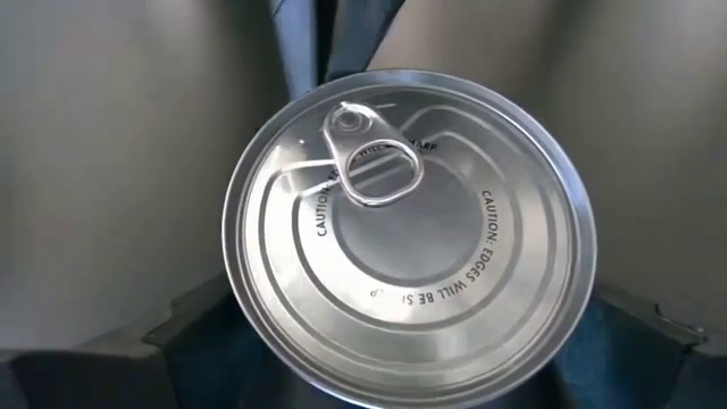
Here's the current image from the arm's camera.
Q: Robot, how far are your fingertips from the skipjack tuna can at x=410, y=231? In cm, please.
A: 3.1 centimetres, roughly.
